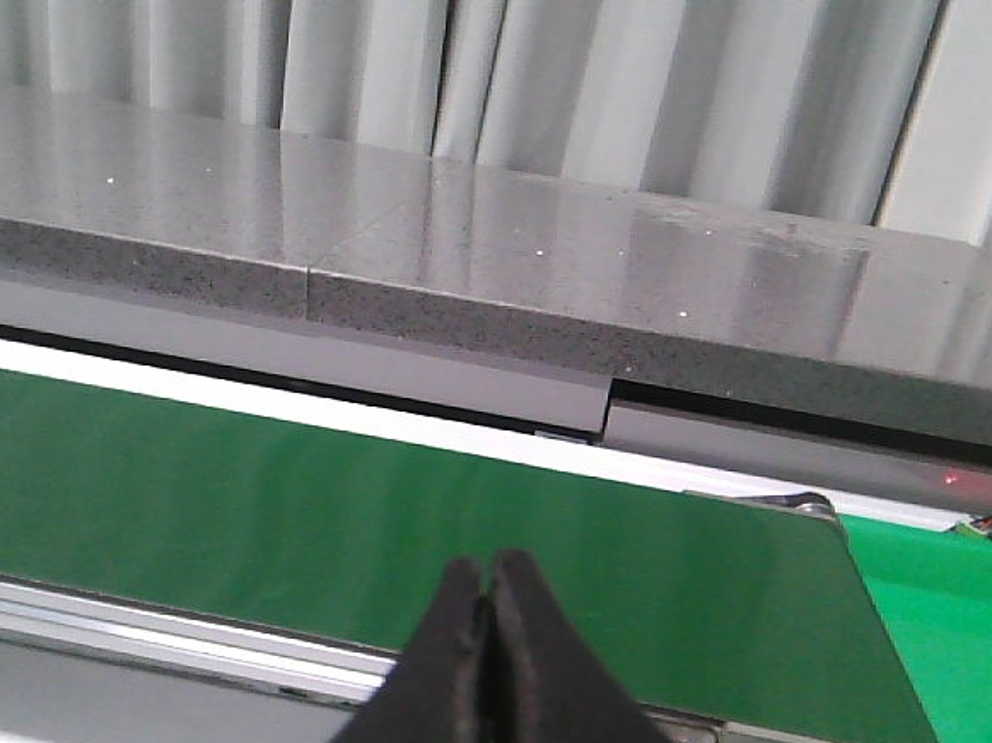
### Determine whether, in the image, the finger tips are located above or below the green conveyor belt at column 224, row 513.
Below

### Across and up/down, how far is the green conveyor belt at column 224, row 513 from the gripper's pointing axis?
Left: 111 millimeters, then down: 98 millimeters

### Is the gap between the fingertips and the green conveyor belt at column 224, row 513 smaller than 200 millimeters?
No

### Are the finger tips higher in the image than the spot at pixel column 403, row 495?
No

